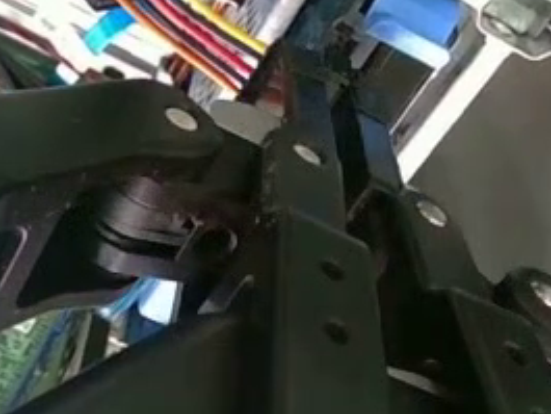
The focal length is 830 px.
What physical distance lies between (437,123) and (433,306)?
0.072 metres

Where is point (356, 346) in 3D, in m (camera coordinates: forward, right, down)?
(0.082, 0.008, 0.013)

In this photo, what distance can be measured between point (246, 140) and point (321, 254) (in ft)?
0.110

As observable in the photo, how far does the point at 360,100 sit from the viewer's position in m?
0.151

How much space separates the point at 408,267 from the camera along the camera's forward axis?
0.115 meters

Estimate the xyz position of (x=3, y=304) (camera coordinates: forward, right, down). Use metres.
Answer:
(0.096, -0.031, 0.011)

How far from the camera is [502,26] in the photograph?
0.524 ft

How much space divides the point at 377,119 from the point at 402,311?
0.045 meters

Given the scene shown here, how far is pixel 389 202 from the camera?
13.1cm

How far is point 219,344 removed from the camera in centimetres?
8.4

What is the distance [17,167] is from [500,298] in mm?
70

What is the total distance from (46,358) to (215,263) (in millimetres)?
301

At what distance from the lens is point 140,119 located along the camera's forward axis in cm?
10.5

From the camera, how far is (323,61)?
0.158 meters

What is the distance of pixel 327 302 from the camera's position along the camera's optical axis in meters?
0.085

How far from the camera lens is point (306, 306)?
83 millimetres

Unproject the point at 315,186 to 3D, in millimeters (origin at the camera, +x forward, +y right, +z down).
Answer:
(114, 5, -3)
